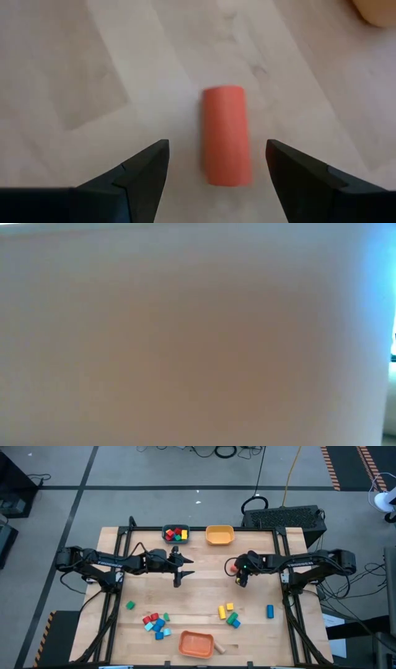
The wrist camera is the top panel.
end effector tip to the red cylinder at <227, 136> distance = 1.2 cm
